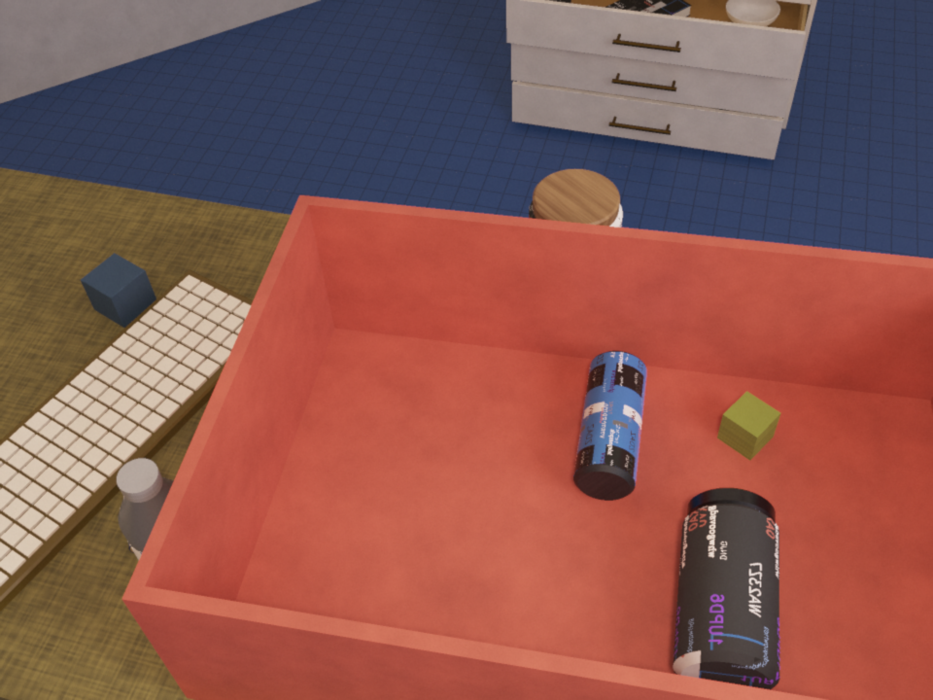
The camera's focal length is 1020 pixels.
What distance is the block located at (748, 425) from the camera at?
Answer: Around 89.7 cm.
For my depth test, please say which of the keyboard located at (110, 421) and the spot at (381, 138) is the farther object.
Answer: The spot at (381, 138).
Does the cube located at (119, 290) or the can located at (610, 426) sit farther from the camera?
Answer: The cube.
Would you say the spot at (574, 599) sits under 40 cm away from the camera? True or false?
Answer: False.
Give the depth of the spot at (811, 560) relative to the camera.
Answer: Around 85.0 cm.
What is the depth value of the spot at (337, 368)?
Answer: Around 100.4 cm.
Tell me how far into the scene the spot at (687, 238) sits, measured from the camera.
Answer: Around 86.4 cm.
